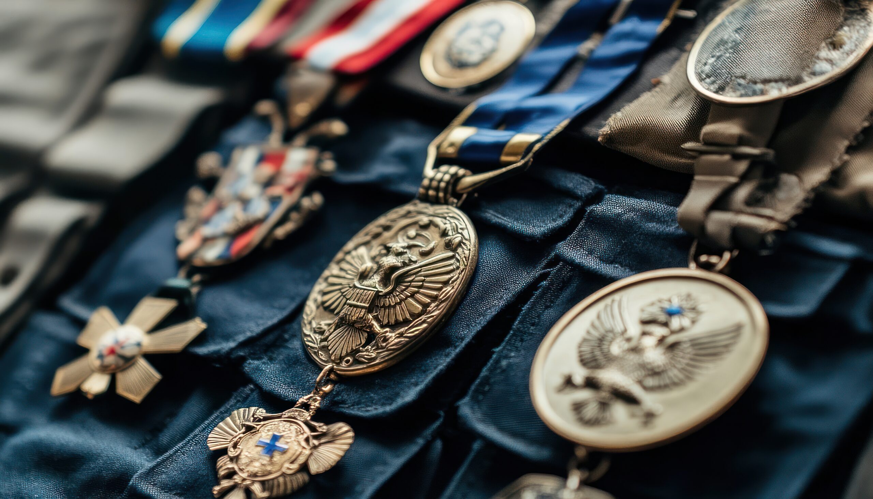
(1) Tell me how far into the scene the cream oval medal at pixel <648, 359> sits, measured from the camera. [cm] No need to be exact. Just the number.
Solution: 14
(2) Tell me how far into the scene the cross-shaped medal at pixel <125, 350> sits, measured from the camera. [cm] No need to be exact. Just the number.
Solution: 19
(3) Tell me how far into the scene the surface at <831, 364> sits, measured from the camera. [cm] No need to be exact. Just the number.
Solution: 14
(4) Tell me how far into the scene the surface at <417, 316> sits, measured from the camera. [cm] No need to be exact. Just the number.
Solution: 16
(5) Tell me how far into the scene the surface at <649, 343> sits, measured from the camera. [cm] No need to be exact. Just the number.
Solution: 14
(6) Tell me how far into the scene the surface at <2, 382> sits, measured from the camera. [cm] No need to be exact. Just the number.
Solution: 20
